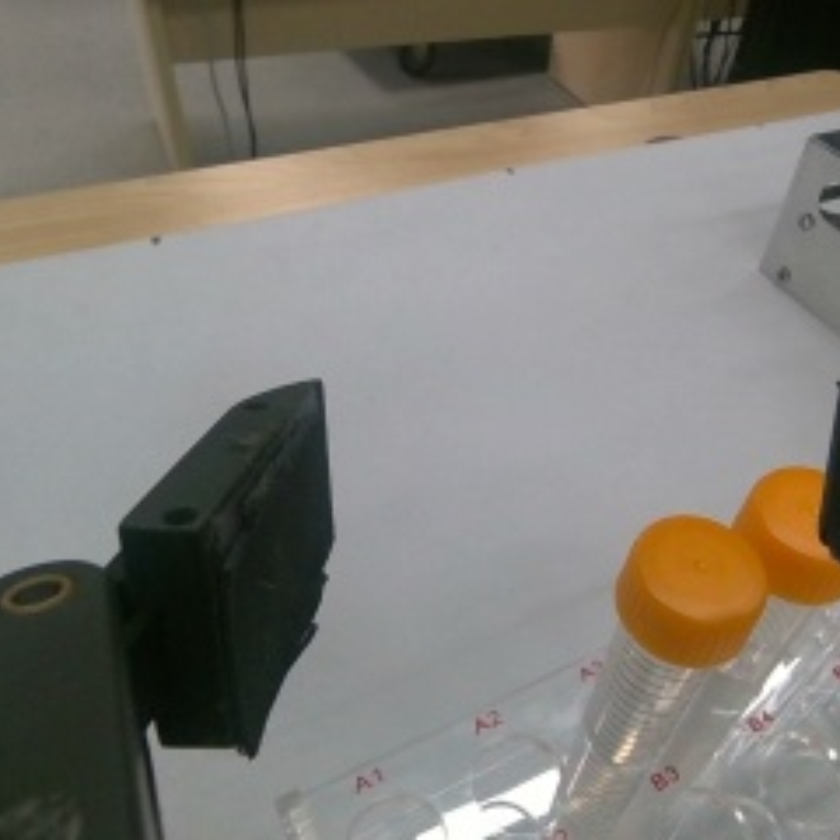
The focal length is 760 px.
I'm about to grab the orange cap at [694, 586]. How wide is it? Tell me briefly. That'd be about 2.0 centimetres.
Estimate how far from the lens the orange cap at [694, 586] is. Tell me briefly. Estimated at 10.9 centimetres.
